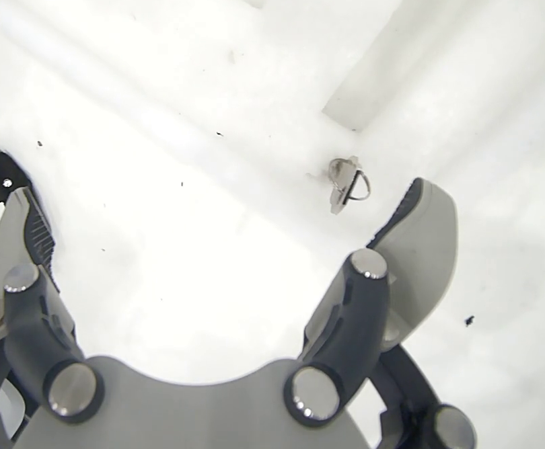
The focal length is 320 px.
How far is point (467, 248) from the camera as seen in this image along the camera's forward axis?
19.8 cm

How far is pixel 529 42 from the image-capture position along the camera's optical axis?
117 millimetres

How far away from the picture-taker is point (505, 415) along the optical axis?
252 mm

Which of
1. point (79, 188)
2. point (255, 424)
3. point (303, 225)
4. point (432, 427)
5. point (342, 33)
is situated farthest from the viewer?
point (79, 188)

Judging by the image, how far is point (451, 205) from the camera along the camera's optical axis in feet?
0.331

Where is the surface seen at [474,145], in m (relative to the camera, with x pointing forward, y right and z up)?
(0.138, 0.080, 0.031)

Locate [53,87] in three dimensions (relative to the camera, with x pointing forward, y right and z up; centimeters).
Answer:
(19.8, -16.1, 9.9)

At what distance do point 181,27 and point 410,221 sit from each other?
0.414 ft

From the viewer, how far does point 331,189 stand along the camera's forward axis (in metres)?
0.196

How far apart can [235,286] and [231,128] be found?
13.6 centimetres

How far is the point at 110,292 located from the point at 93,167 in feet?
0.420

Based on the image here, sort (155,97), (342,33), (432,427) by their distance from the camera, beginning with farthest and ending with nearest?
(155,97) → (342,33) → (432,427)

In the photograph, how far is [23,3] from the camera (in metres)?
0.135

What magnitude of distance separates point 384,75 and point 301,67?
34 millimetres

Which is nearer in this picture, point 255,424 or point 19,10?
point 255,424

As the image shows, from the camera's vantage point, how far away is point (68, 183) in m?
0.241

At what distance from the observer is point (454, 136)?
0.138m

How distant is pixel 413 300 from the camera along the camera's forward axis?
3.63 inches

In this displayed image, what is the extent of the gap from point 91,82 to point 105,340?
0.280 m

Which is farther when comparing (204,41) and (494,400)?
(494,400)

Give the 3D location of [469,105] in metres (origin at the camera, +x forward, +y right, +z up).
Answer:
(0.132, 0.076, 0.046)

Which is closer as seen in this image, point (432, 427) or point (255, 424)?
point (255, 424)

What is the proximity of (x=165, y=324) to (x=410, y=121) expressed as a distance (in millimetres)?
257
